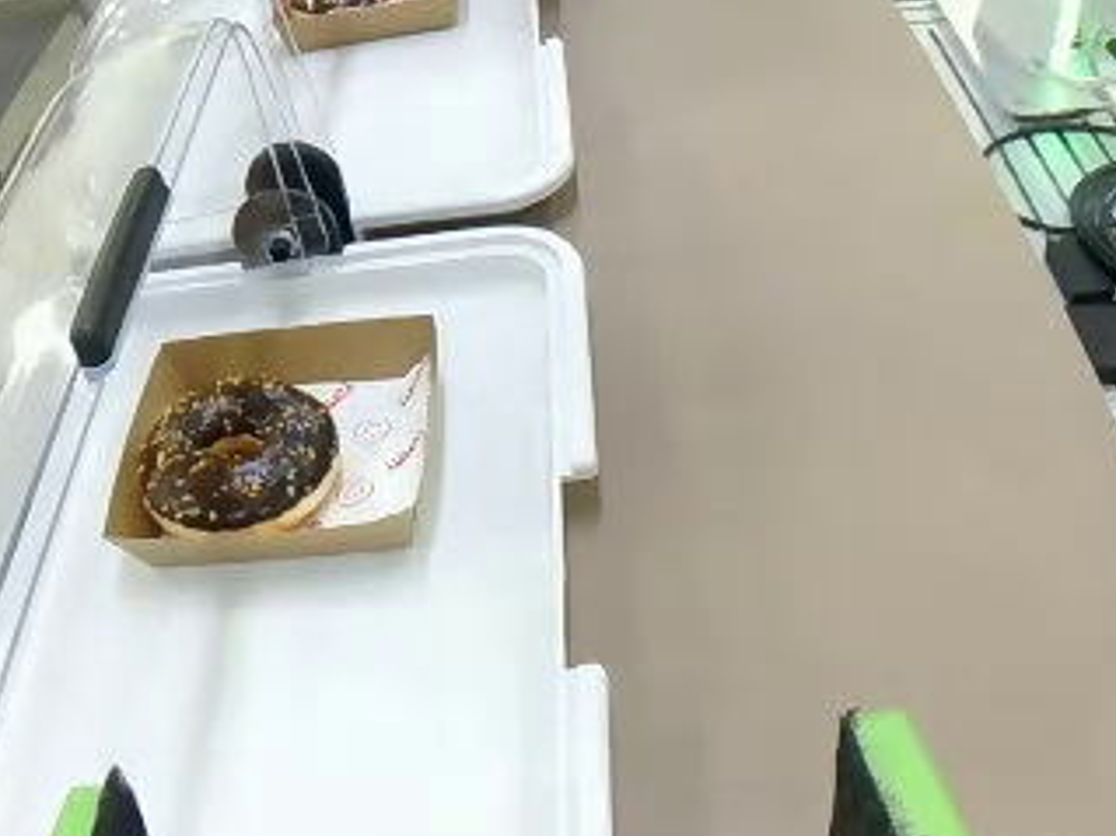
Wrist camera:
Reading the photo left to right like a line of English text, do you come to the chocolate donut at [239, 463] before or after the photo's centre? before
After the wrist spins the camera 360 degrees about its viewing axis, where does the white tray at [362, 743] appear, right or left? left
Of two statements, 'the chocolate donut at [239, 463] is left of the centre' and 'the chocolate donut at [239, 463] is right of the centre', which is true, the second or the first? the first
